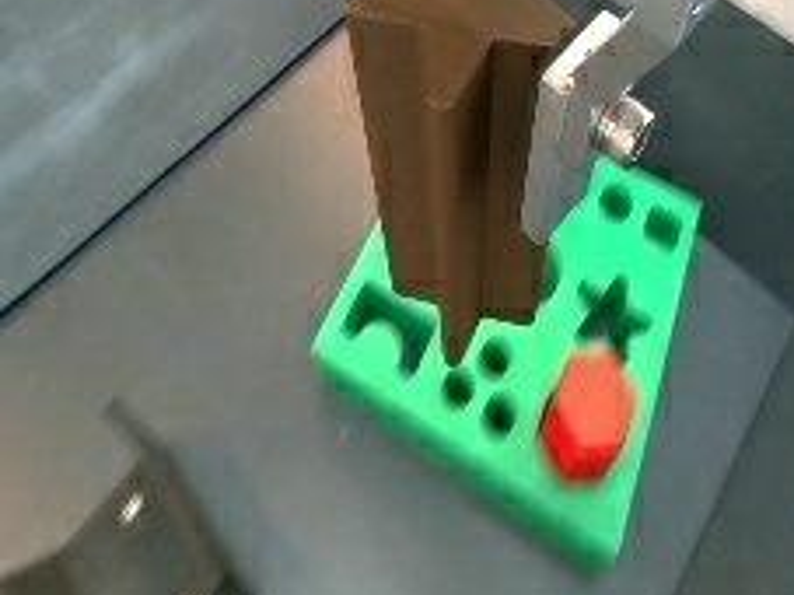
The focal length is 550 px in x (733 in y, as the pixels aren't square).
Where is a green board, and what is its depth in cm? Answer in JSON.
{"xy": [617, 267], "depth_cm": 42.4}
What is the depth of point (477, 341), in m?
0.40
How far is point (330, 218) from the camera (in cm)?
50.2
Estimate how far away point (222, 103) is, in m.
0.55
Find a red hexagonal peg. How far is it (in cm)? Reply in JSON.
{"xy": [585, 425], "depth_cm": 31.8}
